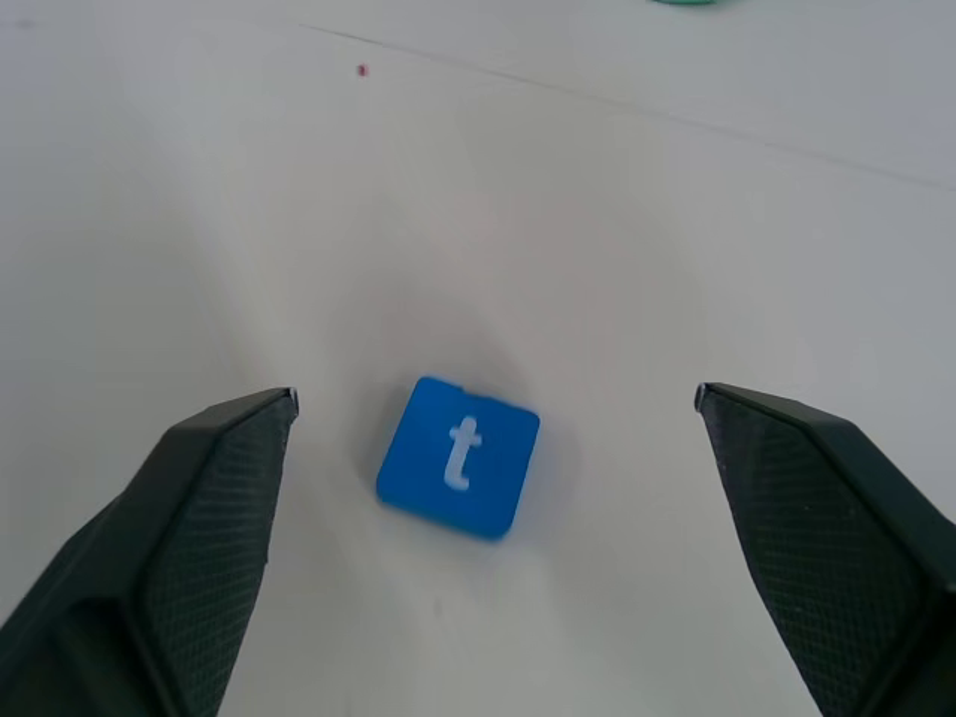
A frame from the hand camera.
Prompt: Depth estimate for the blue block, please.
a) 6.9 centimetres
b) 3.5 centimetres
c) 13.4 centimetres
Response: c

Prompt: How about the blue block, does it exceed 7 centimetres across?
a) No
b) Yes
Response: a

